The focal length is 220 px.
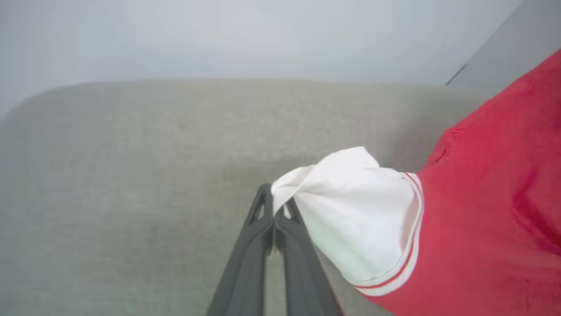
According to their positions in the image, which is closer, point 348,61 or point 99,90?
point 99,90

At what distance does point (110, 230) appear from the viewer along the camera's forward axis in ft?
0.675

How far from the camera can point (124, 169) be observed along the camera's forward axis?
0.238 metres

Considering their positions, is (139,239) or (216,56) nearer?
(139,239)

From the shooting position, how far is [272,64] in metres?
0.479

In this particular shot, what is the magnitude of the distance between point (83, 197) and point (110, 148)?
0.202 feet

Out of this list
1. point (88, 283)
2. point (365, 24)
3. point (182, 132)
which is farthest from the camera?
point (365, 24)

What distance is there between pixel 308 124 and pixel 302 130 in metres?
0.013

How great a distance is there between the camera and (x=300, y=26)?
0.409 m

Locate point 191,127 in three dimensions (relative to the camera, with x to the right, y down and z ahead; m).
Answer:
(-0.111, -0.038, 0.270)

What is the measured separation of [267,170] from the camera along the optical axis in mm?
244

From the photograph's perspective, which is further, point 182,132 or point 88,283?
point 182,132

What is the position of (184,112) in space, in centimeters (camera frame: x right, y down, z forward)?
(-12.6, -6.0, 28.3)

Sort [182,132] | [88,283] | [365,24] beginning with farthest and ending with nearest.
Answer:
[365,24]
[182,132]
[88,283]

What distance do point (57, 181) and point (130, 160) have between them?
0.265 feet

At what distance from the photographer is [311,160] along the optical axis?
0.254 meters

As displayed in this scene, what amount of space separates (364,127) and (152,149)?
26.2cm

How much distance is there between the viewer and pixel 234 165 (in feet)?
0.805

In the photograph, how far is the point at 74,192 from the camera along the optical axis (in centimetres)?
22.2

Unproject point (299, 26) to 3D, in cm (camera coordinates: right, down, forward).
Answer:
(3.7, -25.2, 40.9)

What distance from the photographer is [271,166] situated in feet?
0.811

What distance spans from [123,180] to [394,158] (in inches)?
12.13

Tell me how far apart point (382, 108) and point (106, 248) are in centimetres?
36.0
